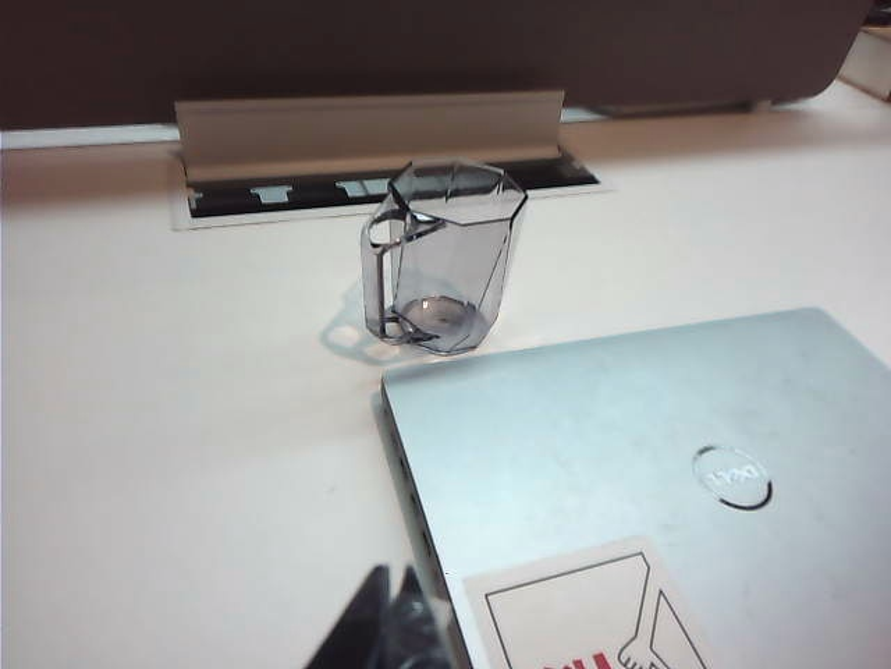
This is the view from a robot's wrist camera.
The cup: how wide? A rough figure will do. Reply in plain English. In reality, the cup is 9 cm wide.
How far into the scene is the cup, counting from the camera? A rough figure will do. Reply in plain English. The distance between the lens and the cup is 35 cm.
